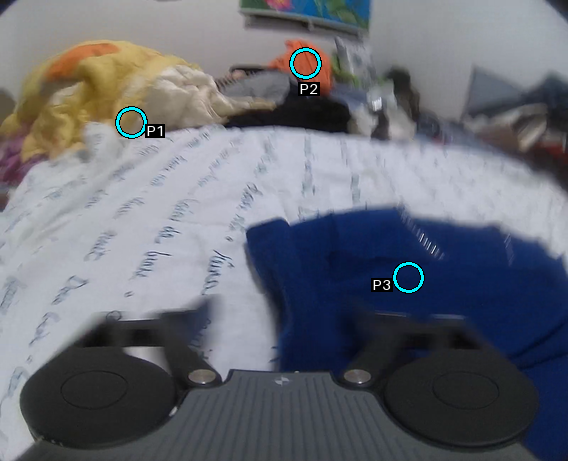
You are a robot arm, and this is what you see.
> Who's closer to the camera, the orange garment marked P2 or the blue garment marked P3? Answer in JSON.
{"answer": "blue garment"}
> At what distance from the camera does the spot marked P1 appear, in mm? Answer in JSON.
{"answer_mm": 483}
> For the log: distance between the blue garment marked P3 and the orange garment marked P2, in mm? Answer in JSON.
{"answer_mm": 1271}
